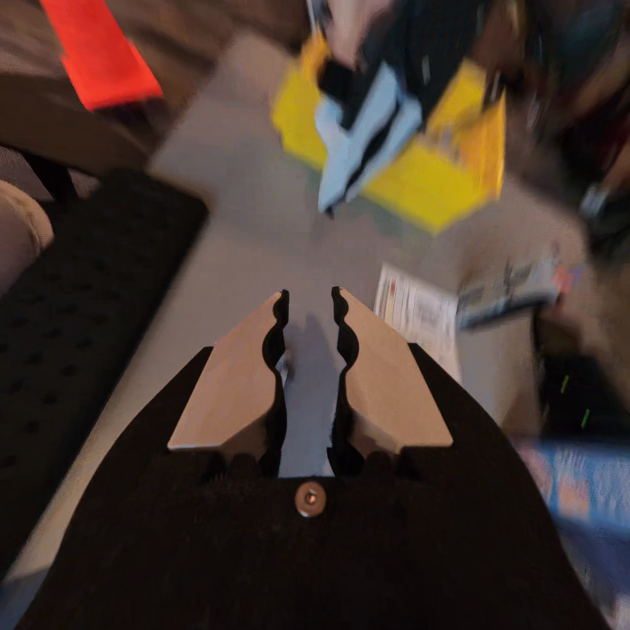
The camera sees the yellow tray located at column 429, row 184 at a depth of 13.6 in.
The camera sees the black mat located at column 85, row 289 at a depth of 8.8 in.
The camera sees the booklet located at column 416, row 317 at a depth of 13.8 in.
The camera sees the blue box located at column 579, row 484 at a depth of 9.5 in.
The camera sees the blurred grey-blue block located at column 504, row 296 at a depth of 12.4 in.
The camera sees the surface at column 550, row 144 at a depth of 91.2 in.
